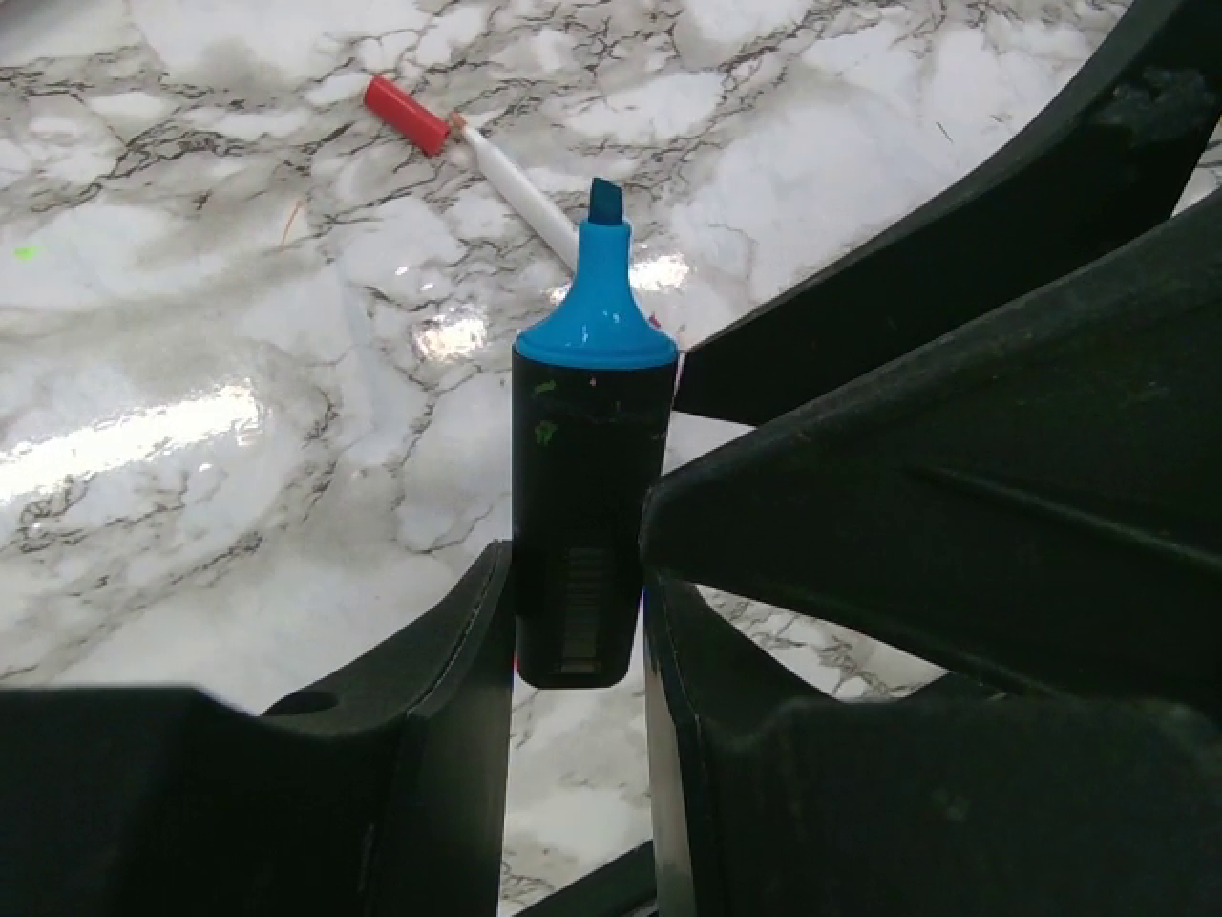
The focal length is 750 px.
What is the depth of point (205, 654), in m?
0.252
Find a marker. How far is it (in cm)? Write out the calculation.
Position in the image: (596, 367)
Edge pixels: (512, 433), (665, 433)
Size in pixels = 665 - 512 = 153 px
Actual size ≈ 2.6 cm
Distance from the camera = focal length · actual size / size in pixels = 750 · 2.6 / 153 = 12.7 cm
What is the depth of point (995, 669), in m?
0.088
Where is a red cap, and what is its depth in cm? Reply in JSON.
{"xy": [388, 100], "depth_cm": 26.5}
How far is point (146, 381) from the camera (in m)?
0.246
